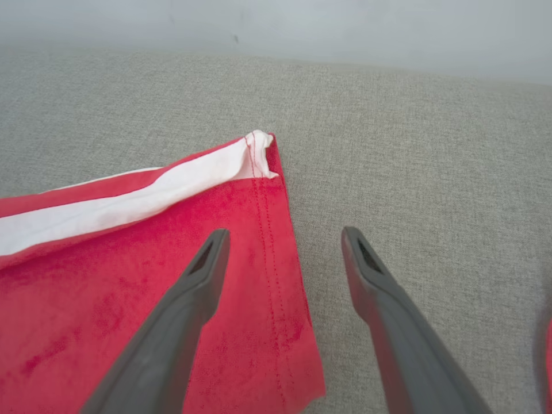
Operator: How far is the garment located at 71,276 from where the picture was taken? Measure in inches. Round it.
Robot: Somewhere near 6 inches.
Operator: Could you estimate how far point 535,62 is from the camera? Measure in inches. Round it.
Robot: About 13 inches from the camera.
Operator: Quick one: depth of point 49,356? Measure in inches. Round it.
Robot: Depth: 5 inches.
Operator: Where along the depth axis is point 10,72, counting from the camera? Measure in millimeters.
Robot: Its depth is about 283 millimeters.
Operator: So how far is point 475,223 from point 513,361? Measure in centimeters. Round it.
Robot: roughly 7 centimeters
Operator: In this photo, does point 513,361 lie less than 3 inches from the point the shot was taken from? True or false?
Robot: false
